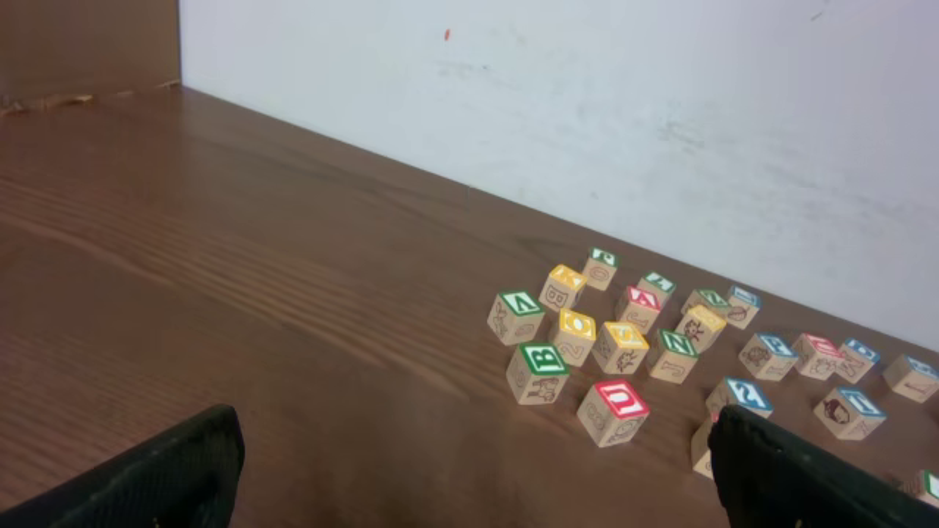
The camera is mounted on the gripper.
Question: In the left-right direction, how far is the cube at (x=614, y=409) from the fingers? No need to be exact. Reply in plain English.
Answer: 0.09 m to the right or so.

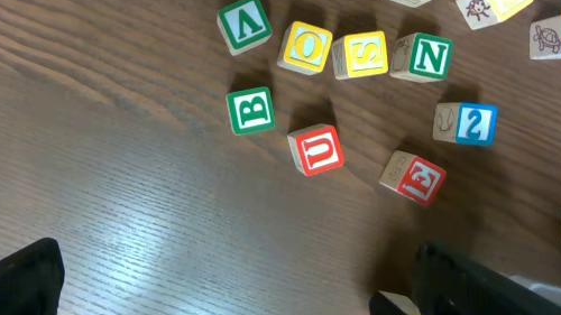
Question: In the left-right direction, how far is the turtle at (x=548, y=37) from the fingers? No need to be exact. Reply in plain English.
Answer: 0.24 m to the right or so.

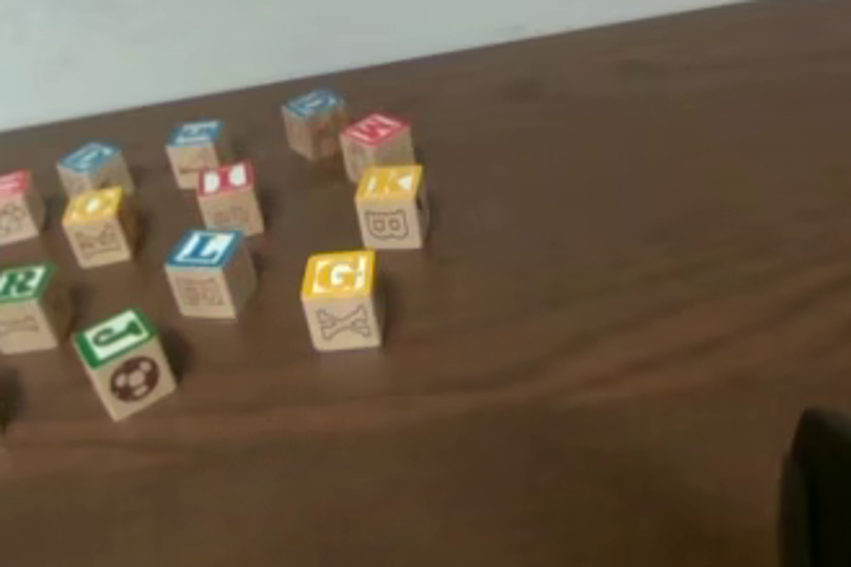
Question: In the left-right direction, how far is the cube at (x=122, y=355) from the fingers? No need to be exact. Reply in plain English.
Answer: 0.09 m to the left or so.

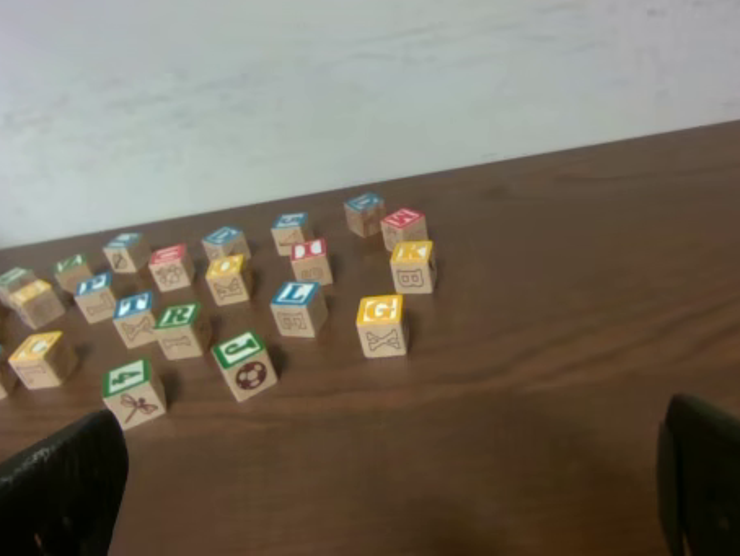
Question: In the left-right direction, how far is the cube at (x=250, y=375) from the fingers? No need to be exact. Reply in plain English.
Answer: 0.09 m to the left or so.

